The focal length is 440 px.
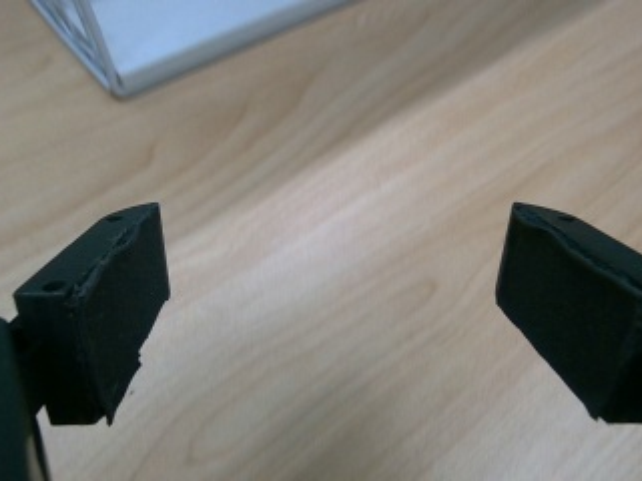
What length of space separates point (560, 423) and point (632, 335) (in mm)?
89

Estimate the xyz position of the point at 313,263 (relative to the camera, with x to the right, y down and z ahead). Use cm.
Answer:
(-0.3, 0.9, 17.1)

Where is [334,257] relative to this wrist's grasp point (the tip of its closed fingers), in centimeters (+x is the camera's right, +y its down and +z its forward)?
(0.0, 0.5, 6.1)

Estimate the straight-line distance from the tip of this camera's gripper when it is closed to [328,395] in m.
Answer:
0.059

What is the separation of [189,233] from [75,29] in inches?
5.63

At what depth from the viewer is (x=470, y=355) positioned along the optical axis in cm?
15.4

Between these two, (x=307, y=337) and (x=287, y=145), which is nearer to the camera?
(x=307, y=337)

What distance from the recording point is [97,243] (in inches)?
3.18

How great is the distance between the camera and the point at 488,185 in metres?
0.199

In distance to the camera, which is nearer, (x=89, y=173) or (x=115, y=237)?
(x=115, y=237)

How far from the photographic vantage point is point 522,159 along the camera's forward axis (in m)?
0.209

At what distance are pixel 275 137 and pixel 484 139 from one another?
0.101 metres

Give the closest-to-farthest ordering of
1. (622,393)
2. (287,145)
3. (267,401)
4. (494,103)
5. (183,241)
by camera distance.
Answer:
(622,393) → (267,401) → (183,241) → (287,145) → (494,103)

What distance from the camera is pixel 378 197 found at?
0.628 feet

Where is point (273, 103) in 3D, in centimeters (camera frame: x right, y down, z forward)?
(-2.4, -7.0, 22.2)

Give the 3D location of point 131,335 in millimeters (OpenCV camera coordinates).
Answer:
(-37, 19, 84)

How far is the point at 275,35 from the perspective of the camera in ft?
0.828

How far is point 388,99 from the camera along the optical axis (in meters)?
0.228

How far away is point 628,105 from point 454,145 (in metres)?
0.104

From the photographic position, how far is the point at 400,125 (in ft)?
0.713

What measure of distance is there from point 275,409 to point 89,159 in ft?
0.463

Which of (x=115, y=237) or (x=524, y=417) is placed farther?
(x=524, y=417)

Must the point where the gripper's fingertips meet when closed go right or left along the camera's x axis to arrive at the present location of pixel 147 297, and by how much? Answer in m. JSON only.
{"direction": "left", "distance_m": 0.042}

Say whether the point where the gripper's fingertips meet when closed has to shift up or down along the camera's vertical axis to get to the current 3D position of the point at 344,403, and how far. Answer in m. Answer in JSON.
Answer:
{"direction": "down", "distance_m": 0.051}

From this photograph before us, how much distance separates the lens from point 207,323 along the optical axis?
0.507ft

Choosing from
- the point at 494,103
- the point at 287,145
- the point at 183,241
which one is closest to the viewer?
the point at 183,241

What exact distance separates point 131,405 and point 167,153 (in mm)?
113
